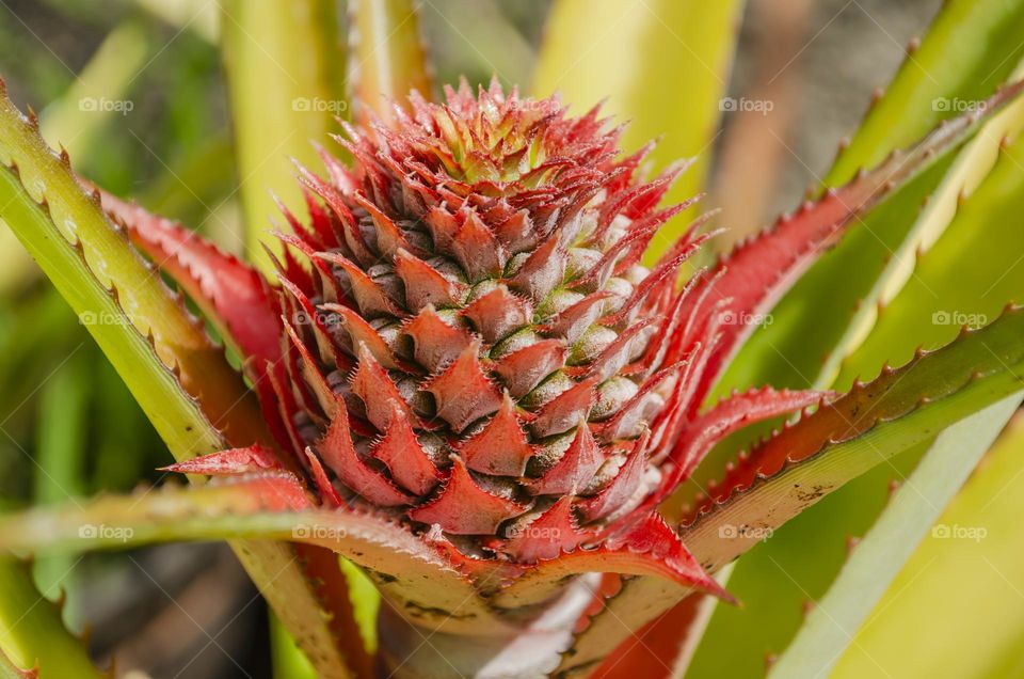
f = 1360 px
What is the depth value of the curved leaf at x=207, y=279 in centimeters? ~27.3 cm
